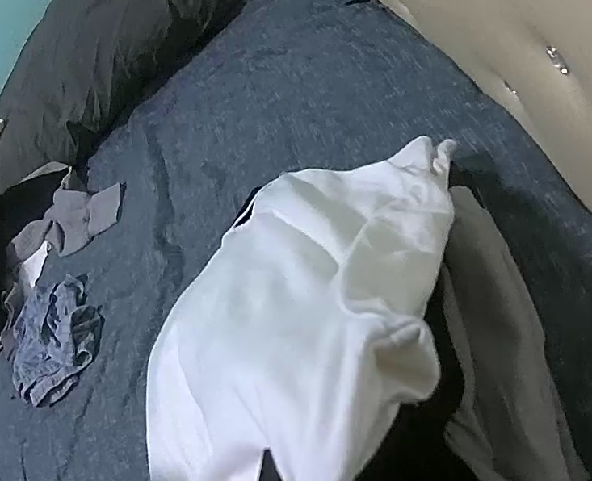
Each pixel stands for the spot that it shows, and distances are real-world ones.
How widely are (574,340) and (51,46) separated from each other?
99.0cm

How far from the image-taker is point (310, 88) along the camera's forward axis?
61.0 centimetres

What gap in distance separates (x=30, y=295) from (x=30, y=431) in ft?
0.96

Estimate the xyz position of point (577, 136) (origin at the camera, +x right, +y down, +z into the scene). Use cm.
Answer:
(17.3, -7.3, 27.4)

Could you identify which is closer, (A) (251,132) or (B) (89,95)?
(A) (251,132)

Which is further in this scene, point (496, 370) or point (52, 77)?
point (52, 77)

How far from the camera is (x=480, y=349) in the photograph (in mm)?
261

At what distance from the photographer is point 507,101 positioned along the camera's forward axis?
0.38 meters

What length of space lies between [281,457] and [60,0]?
102.0cm

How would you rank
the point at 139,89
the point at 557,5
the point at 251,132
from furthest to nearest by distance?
the point at 139,89 → the point at 251,132 → the point at 557,5

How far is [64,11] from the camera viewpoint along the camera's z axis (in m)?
0.82

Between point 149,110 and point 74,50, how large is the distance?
0.20m

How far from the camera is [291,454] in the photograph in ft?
0.33

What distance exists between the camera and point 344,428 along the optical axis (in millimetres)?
100

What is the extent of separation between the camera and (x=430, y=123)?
17.52 inches

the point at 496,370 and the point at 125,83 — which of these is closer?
the point at 496,370

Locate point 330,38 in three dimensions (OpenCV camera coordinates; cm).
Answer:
(4.4, -26.9, 61.9)

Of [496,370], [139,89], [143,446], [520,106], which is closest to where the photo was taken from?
[496,370]

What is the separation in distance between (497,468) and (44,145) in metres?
0.99

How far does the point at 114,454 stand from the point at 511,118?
59.2 cm

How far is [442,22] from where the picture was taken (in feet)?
1.28

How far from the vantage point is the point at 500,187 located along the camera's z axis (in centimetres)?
36.8

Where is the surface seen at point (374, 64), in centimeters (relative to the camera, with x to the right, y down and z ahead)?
(8.7, -20.4, 54.2)
